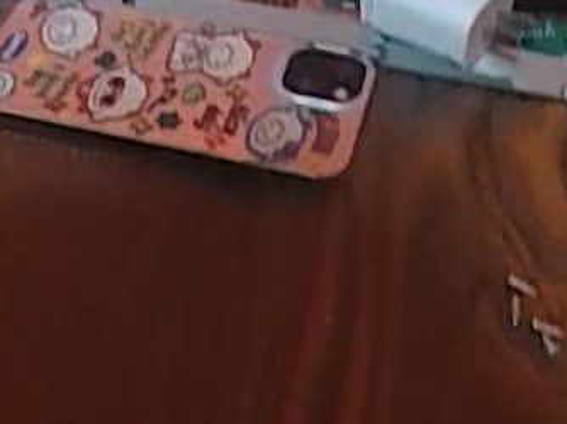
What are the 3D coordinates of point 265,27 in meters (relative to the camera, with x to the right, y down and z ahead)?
(-0.007, -0.072, 0.394)

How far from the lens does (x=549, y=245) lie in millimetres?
340

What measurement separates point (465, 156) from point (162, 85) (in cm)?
11.3

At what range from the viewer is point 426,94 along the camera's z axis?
1.274ft

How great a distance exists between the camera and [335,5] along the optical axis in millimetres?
412

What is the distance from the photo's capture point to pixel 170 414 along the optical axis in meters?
0.290

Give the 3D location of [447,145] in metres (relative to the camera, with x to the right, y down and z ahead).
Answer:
(0.059, -0.024, 0.366)

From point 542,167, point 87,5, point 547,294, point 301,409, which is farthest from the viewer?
point 87,5

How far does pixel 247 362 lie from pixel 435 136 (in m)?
0.120

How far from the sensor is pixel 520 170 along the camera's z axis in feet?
1.186

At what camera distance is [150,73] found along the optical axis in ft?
1.225

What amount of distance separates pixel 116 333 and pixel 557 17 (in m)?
0.217

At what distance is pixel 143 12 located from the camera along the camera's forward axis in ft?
1.305

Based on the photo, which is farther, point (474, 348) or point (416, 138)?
point (416, 138)

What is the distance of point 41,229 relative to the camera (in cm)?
33.4

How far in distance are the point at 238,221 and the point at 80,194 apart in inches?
2.19

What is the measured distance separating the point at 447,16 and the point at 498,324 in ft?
0.393

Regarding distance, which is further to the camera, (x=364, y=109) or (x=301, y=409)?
(x=364, y=109)

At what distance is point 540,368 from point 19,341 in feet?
0.516

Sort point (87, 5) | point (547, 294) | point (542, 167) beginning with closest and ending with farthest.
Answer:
point (547, 294) < point (542, 167) < point (87, 5)

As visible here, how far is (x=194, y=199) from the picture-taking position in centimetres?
33.9

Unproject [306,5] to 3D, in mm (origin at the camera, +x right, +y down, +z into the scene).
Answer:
(9, -85, 417)
